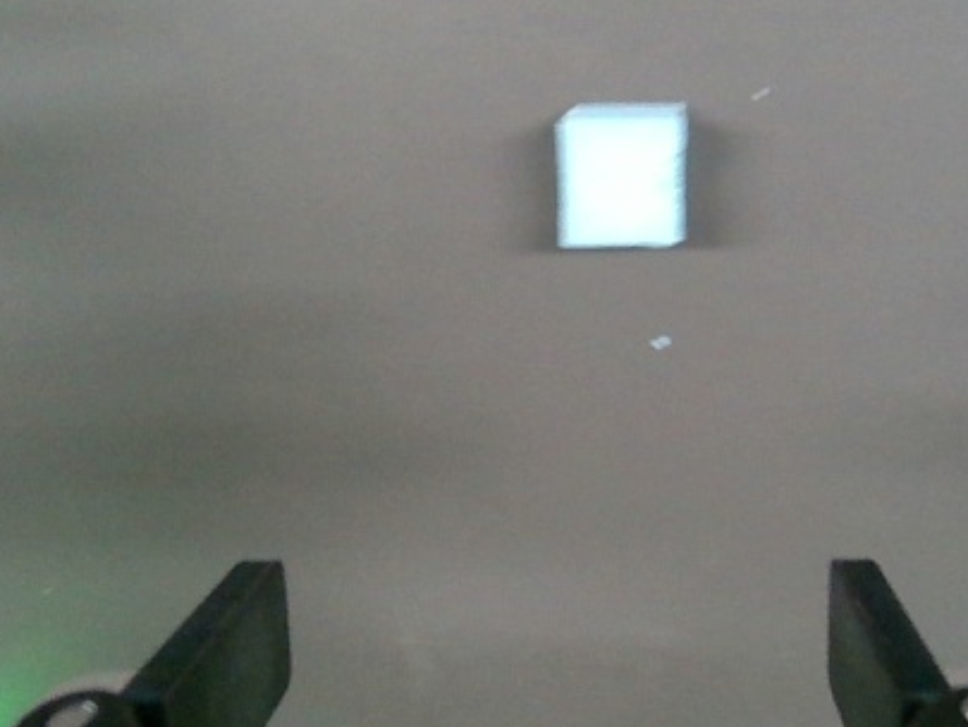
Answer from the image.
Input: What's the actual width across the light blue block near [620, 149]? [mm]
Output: The light blue block near [620, 149]: about 60mm.
